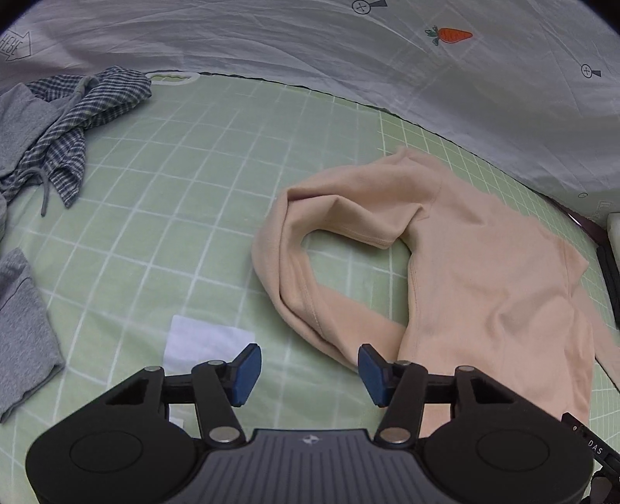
Where in the image can you see a white sheet? If it isn't there, say skip.
(271, 42)
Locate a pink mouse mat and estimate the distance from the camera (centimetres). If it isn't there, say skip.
skip
